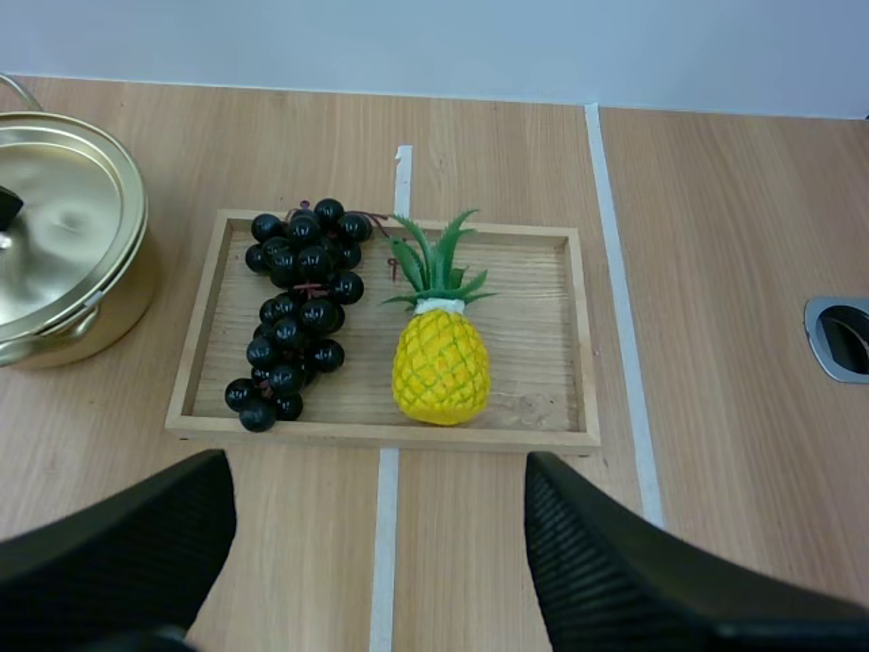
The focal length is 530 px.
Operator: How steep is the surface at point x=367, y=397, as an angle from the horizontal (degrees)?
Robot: Approx. 1°.
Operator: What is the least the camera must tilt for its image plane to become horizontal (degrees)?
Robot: Approx. 25°.
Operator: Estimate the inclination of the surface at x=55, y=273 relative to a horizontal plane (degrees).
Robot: Approx. 4°.
